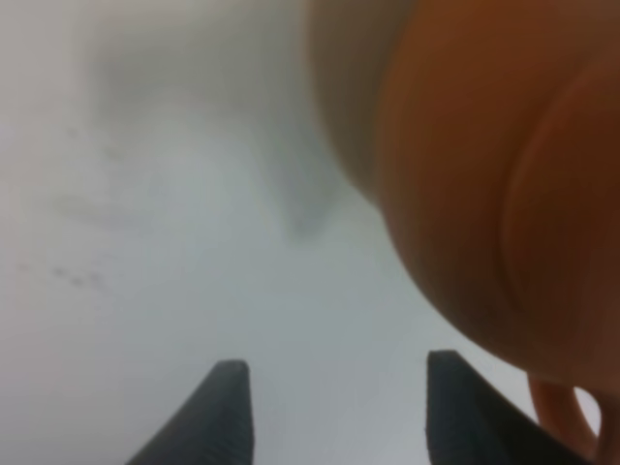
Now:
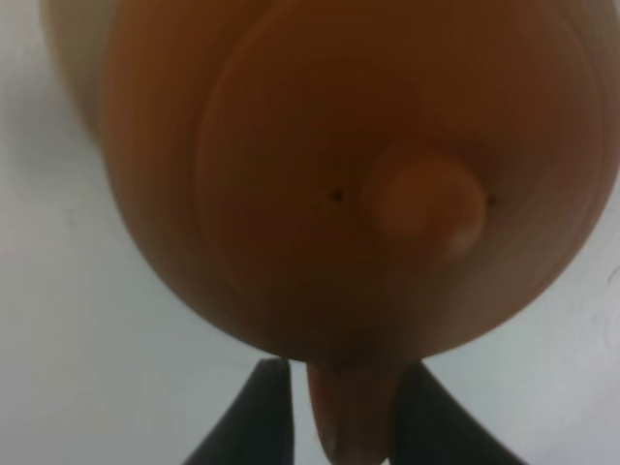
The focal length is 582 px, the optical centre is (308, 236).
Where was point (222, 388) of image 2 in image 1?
[420, 391]
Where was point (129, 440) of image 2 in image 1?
[330, 430]
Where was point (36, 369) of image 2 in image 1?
[259, 362]
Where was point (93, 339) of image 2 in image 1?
[310, 339]
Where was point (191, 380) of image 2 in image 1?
[392, 381]
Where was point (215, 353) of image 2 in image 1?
[417, 358]
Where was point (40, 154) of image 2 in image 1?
[287, 178]
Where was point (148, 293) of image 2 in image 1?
[363, 300]
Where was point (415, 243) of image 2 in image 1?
out of view
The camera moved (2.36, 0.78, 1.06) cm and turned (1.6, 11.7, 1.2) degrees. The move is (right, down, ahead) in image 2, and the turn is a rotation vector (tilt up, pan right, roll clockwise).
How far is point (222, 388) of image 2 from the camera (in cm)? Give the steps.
Same point in image 1: (420, 391)
Lens distortion: small
Without the rotation = (420, 391) rotated by (-1.6, -11.7, -1.2) degrees = (304, 404)
Parallax in x = 304 - 222 = 82 px
Pixels from centre = 304 - 308 = -4 px
Depth = (focal length · move right - pixels from centre · move ahead) / parallax = (582 · 2.36 - (-4) · 1.06) / 82 = (1373.52 - (-4.24)) / 82 = 1377.76 / 82 = 16.8 cm
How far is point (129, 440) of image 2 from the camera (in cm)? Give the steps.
Same point in image 1: (330, 430)
Lens distortion: small
Without the rotation = (330, 430) rotated by (-1.6, -11.7, -1.2) degrees = (214, 452)
Parallax in x = 214 - 129 = 85 px
Pixels from centre = 214 - 308 = -94 px
Depth = (focal length · move right - pixels from centre · move ahead) / parallax = (582 · 2.36 - (-94) · 1.06) / 85 = (1373.52 - (-99.64)) / 85 = 1473.16 / 85 = 17.3 cm
